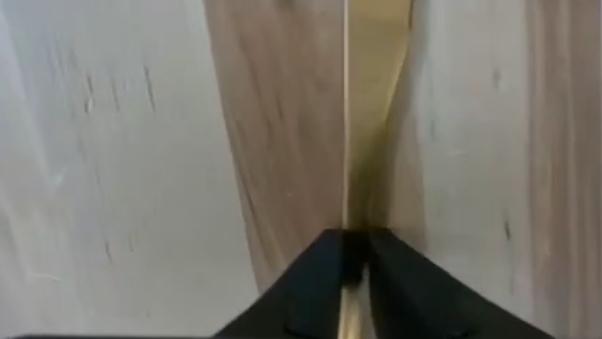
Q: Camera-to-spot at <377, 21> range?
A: Maybe 0.086 m.
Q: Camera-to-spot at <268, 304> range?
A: Maybe 0.067 m.
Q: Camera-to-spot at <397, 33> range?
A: Maybe 0.086 m.
